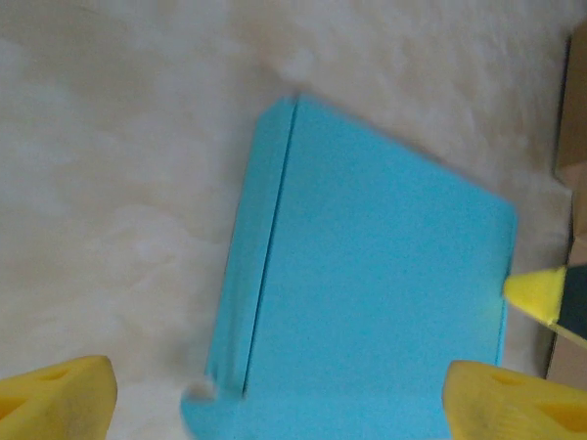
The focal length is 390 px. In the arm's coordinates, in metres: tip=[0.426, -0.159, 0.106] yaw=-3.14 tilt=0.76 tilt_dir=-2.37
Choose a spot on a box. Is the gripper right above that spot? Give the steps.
Box: pixel (577, 131)
Going straight down, the gripper lands at: (164, 323)
Gap right in the image ≈ 0.356 m
Gap up in the image ≈ 0.142 m
Image right, in the arm's axes = (cos(yaw), sin(yaw)) = (cos(-3.14), sin(-3.14)) = (-1.000, -0.002)
Image up, in the arm's axes = (-sin(yaw), cos(yaw)) = (0.002, -1.000)
Move = gap right × image right + gap up × image up = 0.356 × (-1.000, -0.002) + 0.142 × (0.002, -1.000) = (-0.356, -0.143) m
Target = tip + move = (0.426, -0.159) + (-0.356, -0.143) = (0.070, -0.302) m
Length of the move = √((-0.356)² + (-0.143)²) = 0.384 m
Lined up (within 0.02 m)? 0.384 ≥ 0.02, so no
